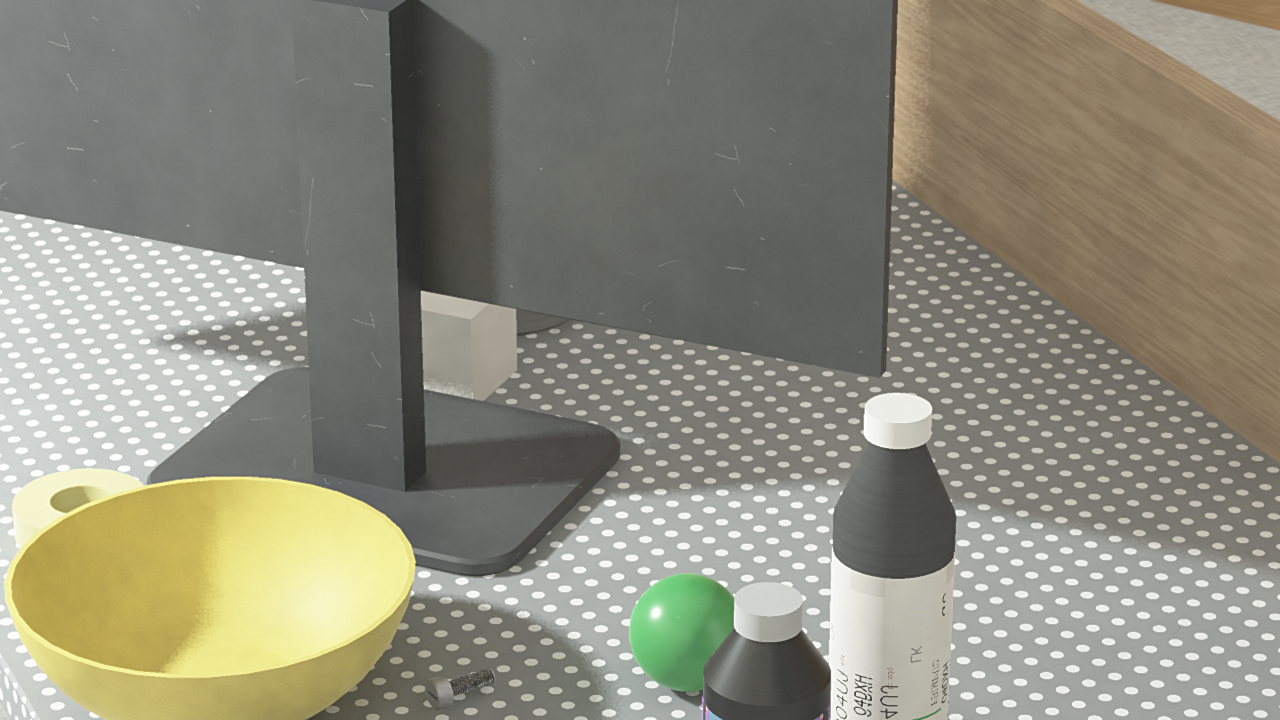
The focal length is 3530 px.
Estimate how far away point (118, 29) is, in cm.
186.0
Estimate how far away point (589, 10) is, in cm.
173.8
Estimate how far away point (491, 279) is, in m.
1.827
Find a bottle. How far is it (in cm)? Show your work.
Position in the image: (767, 662)
Opposite edges: (715, 651), (818, 651)
Apparent size = 818 − 715 = 103 px
True size ≈ 4.5 cm
Distance from the camera = focal length × true size / apparent size = 3530 × 4.5 / 103 = 154.2 cm
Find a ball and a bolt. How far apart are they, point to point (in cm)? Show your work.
Ball: pixel (680, 628), depth ≈ 167.6 cm
Bolt: pixel (447, 689), depth ≈ 168.8 cm
Offset in the image plane ≈ 11.5 cm
Depth offset = 168.8 − 167.6 = 1.2 cm
Distance = √(offset in the image plane² + depth offset²) = √(11.5² + 1.2²) = 11.6 cm
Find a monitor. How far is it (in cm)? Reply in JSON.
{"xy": [473, 196], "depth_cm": 181.0}
